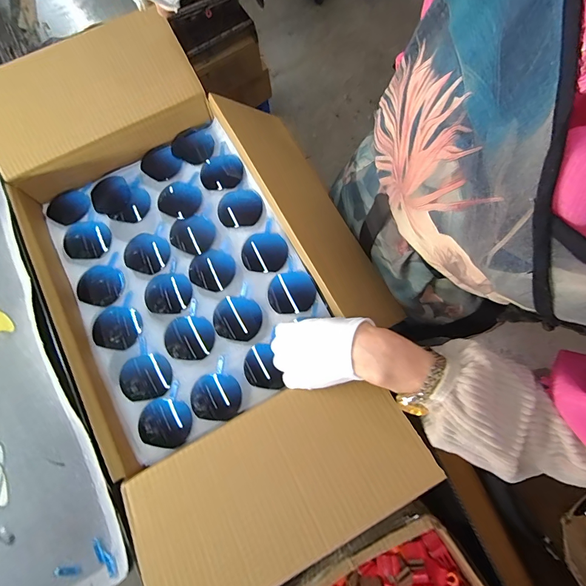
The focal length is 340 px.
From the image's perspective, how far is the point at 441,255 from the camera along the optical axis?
0.264 m

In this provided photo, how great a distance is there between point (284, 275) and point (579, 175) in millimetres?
341

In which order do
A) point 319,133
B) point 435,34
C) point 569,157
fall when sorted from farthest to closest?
point 319,133, point 435,34, point 569,157

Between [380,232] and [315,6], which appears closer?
[380,232]

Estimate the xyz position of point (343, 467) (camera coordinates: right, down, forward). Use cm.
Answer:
(5.1, 17.8, 34.9)

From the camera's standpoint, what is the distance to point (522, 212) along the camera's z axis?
0.173 m

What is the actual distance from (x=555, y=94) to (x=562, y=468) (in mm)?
298

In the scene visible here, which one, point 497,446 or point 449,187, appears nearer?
point 449,187

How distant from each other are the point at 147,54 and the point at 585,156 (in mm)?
539

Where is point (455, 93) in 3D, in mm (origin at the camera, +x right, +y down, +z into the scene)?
(91, -112, 192)

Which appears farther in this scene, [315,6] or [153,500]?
[315,6]

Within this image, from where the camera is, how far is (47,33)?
27.39 inches

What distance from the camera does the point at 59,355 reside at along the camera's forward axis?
15.50 inches

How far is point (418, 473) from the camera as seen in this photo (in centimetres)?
33.2

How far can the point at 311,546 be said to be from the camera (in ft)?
1.008

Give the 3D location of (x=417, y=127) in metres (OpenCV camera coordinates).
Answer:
(0.084, -0.111, 0.229)

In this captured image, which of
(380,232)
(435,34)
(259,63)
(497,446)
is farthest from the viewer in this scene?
(259,63)

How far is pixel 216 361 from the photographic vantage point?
17.52 inches

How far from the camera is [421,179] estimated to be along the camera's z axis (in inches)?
9.38

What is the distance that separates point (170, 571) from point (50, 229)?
0.452m

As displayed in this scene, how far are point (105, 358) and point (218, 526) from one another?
244 mm

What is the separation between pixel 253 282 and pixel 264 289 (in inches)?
0.70

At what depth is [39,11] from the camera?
2.288 feet
